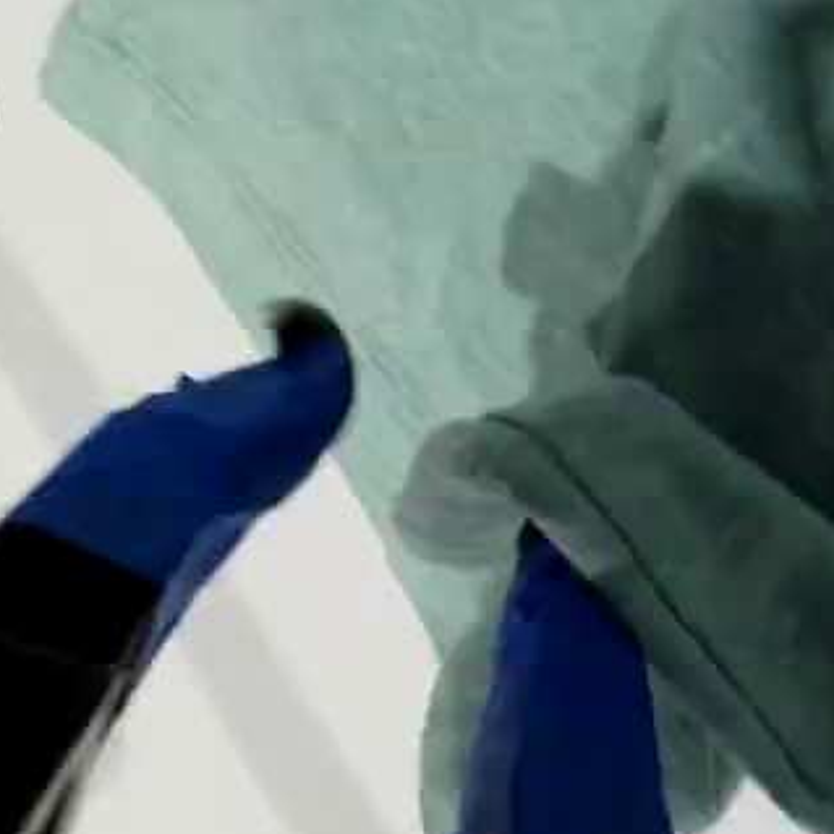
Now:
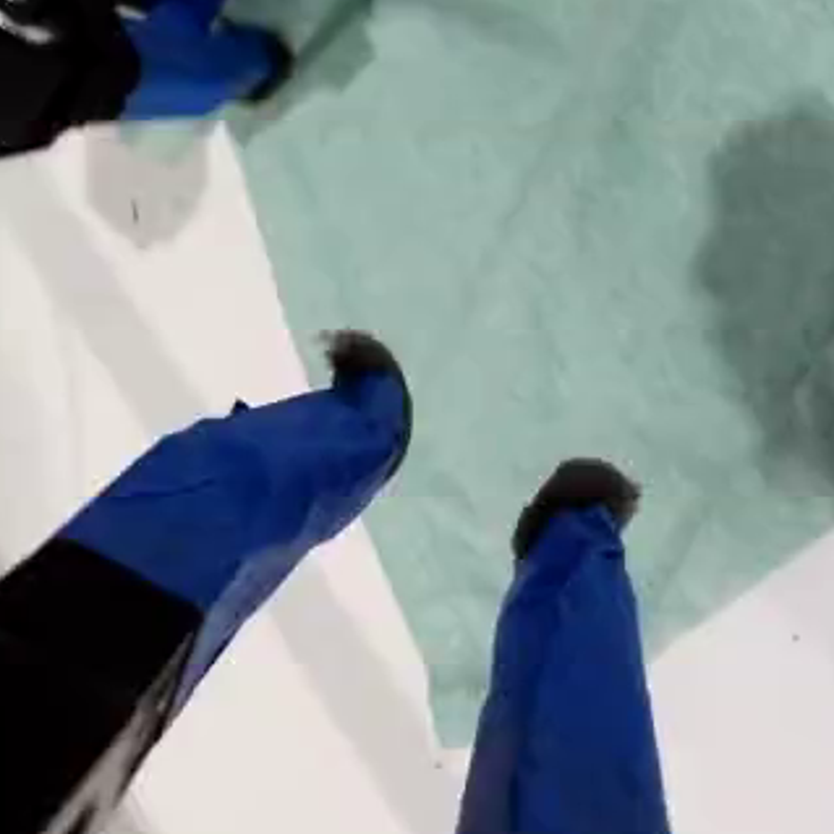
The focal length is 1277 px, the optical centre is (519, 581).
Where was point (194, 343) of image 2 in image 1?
[81, 312]
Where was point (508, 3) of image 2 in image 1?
out of view
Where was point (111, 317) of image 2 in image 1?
out of view
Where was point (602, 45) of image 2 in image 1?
out of view
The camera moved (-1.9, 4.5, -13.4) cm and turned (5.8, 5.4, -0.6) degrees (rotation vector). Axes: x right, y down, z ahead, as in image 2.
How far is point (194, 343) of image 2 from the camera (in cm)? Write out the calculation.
Match in image 1: (81, 312)
Lens distortion: small
Corrected for the turn = (81, 312) rotated by (-5.8, -5.4, 0.6) degrees = (-48, 432)
Shift in x = -48 - 194 = -242 px
Pixels from centre = -48 - 519 = -567 px
Depth = (focal length * move right - pixels from centre * move ahead) / shift = (1277 * (-1.9) - (-567) * (-13.4)) / (-242) = (-2426.3 - 7597.8) / (-242) = -10024.1 / (-242) = 41.4 cm
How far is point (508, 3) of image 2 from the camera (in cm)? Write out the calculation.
Match in image 1: out of view, so can't triangulate
Depth ~ 31.2 cm
